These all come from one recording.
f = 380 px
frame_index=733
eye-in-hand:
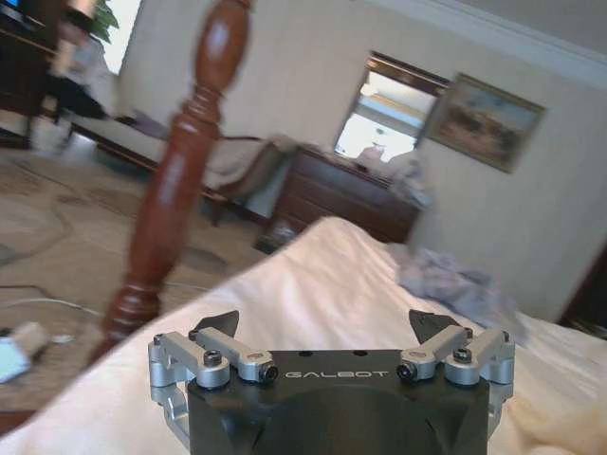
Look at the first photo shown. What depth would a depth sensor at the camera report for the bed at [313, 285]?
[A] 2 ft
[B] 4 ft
A
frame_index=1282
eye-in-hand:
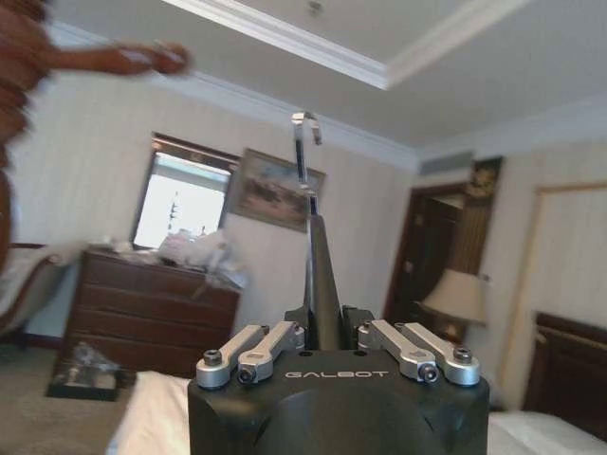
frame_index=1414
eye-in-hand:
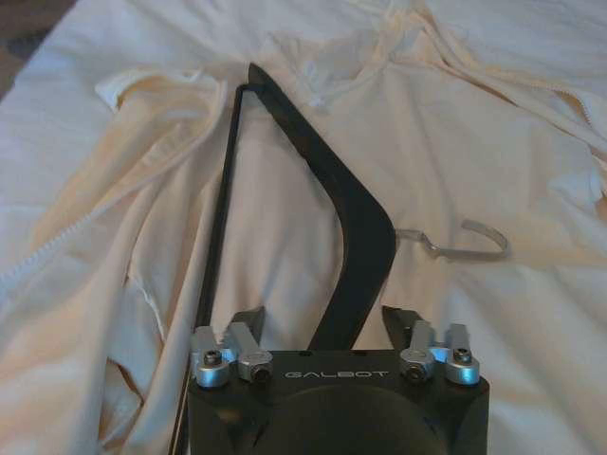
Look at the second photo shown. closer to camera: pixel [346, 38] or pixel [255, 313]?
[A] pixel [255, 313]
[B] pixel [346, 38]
B
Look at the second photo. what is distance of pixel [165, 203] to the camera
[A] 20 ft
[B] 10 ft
B
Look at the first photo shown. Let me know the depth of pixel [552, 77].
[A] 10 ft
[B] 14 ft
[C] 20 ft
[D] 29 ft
A
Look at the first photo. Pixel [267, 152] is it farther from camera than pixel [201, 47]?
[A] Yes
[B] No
A
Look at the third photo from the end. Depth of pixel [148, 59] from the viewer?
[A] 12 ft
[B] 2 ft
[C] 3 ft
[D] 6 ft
A
